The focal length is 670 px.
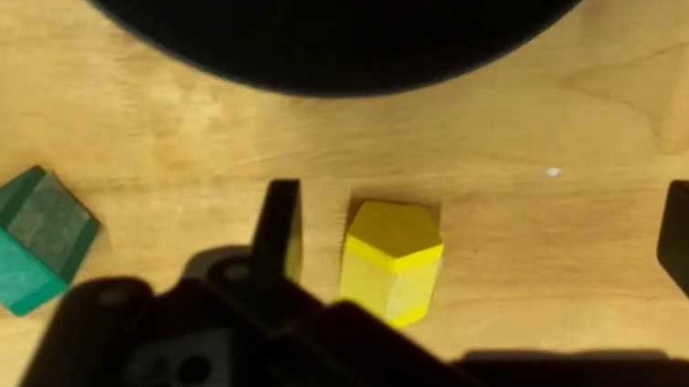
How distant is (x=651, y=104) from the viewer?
0.854 feet

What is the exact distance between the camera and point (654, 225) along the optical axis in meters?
0.29

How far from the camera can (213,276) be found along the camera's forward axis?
0.374ft

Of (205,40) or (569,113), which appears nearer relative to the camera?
(205,40)

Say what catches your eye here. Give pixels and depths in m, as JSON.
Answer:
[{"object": "yellow block", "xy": [391, 265], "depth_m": 0.253}]

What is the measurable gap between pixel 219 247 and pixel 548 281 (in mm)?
151

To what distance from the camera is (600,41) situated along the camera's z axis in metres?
0.24

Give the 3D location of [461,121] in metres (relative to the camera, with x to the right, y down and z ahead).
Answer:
(0.046, -0.029, 0.264)

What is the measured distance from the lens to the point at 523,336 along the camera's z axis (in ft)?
1.08

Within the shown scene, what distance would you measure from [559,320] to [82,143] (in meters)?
0.23

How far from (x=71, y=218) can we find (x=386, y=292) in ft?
0.42

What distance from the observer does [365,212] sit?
276 mm

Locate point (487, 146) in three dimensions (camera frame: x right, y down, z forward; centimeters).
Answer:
(5.8, -1.9, 27.0)

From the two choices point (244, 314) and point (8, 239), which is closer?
point (244, 314)

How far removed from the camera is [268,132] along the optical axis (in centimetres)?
26.6

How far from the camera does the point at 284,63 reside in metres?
0.19

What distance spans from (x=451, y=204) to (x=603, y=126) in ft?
0.23

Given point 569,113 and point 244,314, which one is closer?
point 244,314
